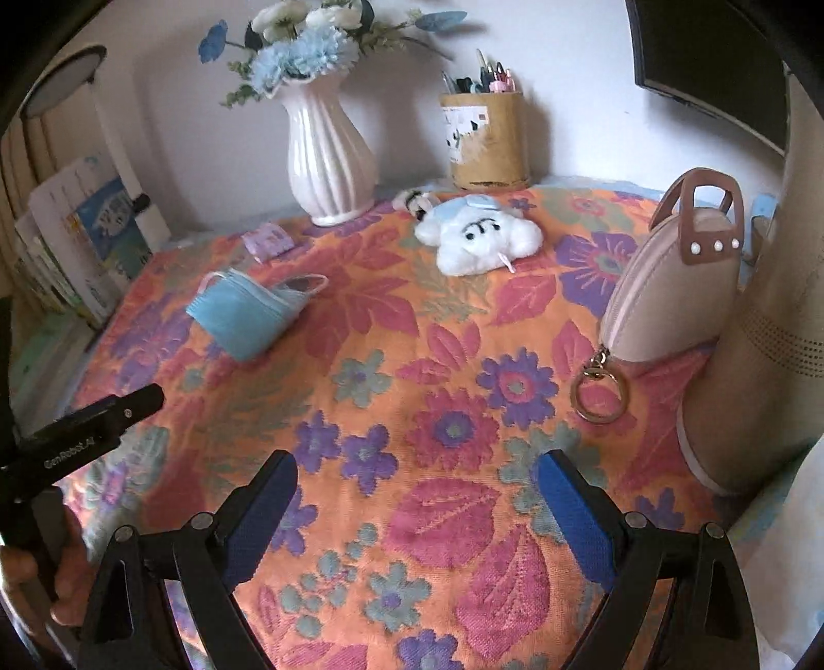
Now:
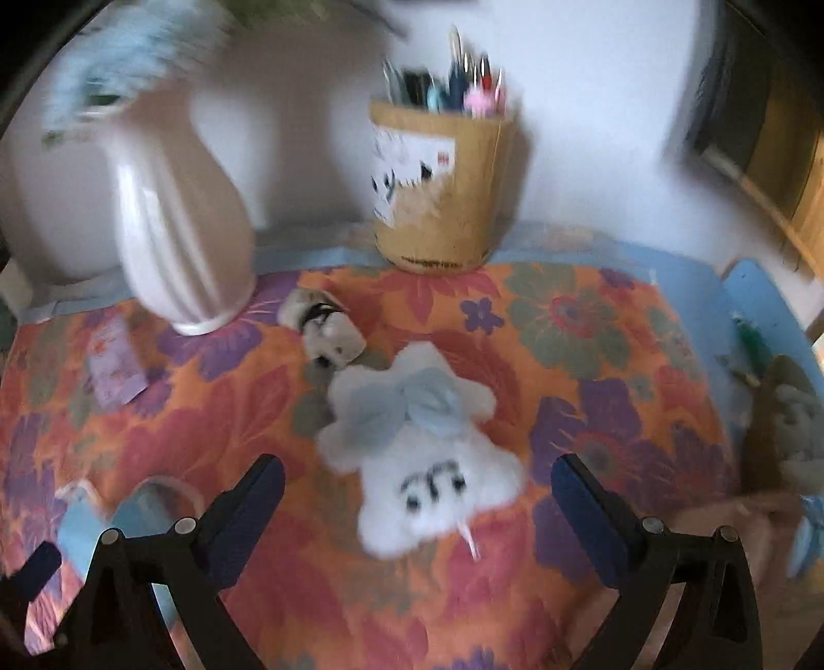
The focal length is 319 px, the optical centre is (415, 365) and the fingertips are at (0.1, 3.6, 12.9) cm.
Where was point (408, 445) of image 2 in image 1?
[467, 213]
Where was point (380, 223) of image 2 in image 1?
[454, 165]
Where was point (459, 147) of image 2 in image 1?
[490, 109]
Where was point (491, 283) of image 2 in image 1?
[529, 192]
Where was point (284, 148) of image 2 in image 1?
[389, 130]
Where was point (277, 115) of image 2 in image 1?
[383, 111]
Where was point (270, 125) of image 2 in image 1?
[378, 118]
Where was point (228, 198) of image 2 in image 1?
[364, 144]
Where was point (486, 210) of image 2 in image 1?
[516, 148]
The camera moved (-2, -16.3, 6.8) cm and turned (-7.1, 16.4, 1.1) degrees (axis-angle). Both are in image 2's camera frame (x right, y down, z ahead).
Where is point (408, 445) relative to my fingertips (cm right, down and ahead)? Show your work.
Same point in image 1: (467, 213)
Lens distortion: too large to triangulate
Estimated depth ≈ 12.3 cm
Right of the camera = (x - centre x) · depth / focal length = (408 - 415) · 12.3 / 319 = -0.3 cm
Down from the camera = (y - centre y) · depth / focal length = (445 - 365) · 12.3 / 319 = 3.1 cm
From the fingertips = (right, down, depth) - fingertips = (-0.3, 3.1, 12.3) - (0.1, 3.6, 12.9) = (-0.4, -0.5, -0.6) cm
Between the fingers? yes
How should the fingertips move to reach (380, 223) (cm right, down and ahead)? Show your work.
Same point in image 1: (454, 165)
Lens distortion: too large to triangulate
Estimated depth ≈ 21.1 cm
Right of the camera ≈ -2.5 cm
Down from the camera ≈ -10.1 cm
From the fingertips = (right, down, depth) - fingertips = (-2.5, -10.1, 21.1) - (0.1, 3.6, 12.9) = (-2.6, -13.7, 8.2) cm
Between the fingers? no
